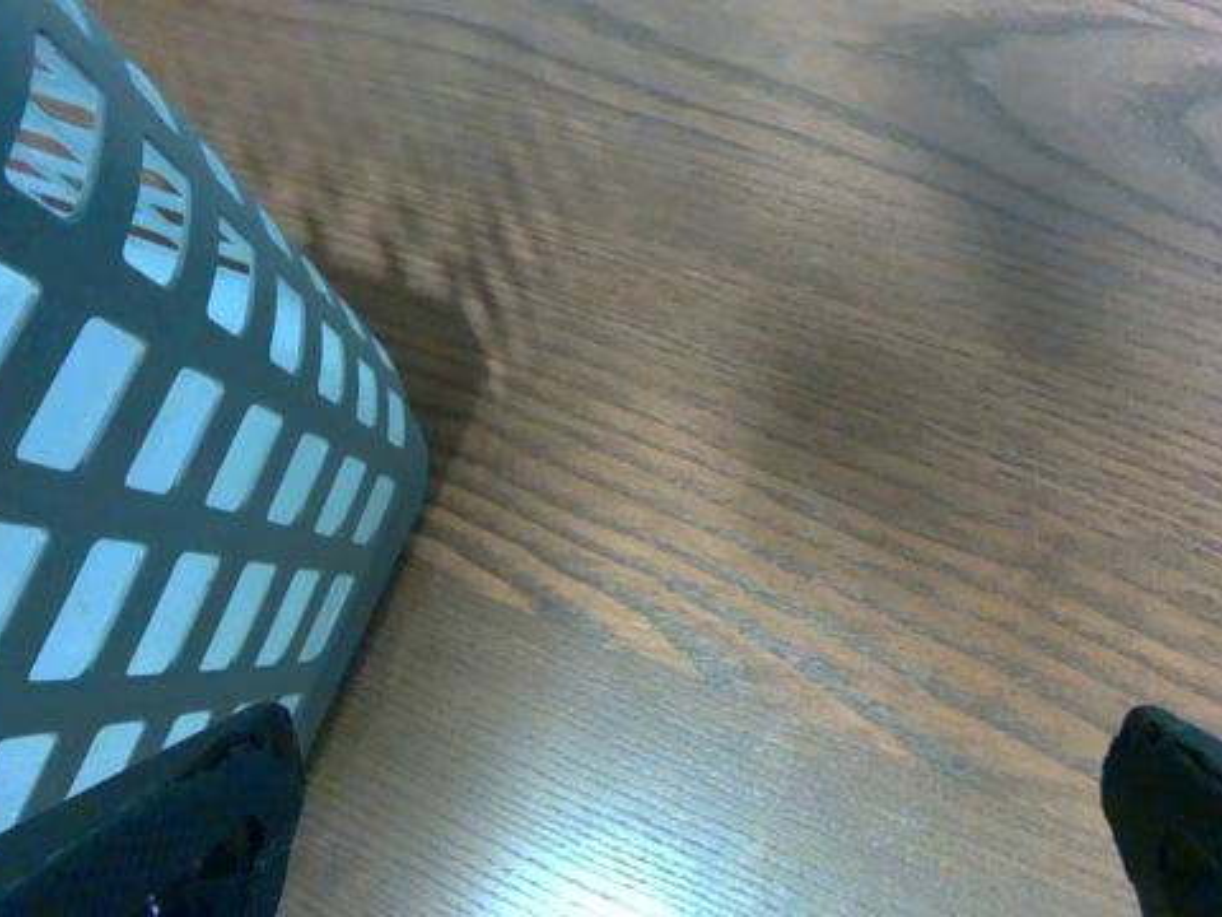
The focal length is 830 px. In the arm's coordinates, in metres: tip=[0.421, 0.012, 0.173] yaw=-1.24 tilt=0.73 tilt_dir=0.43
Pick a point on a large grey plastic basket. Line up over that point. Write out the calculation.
Large grey plastic basket: at (154, 467)
Going straight down, the gripper lands at: (743, 711)
Gap right in the picture: about -0.104 m
Gap up in the picture: about 0.045 m
Picture right, in the arm's axes = (cos(yaw), sin(yaw)) = (cos(-1.24), sin(-1.24)) = (0.325, -0.946)
Picture up, in the arm's axes = (-sin(yaw), cos(yaw)) = (0.946, 0.325)
Move = gap right * picture right + gap up * picture up = -0.104 * (0.325, -0.946) + 0.045 * (0.946, 0.325) = (0.009, 0.113) m
Target = tip + move = (0.421, 0.012) + (0.009, 0.113) = (0.430, 0.125) m
Distance to move = sqrt(0.009^2 + 0.113^2) = 0.113 m
Lined up to begin with (within 0.02 m)? 0.113 >= 0.02, so no
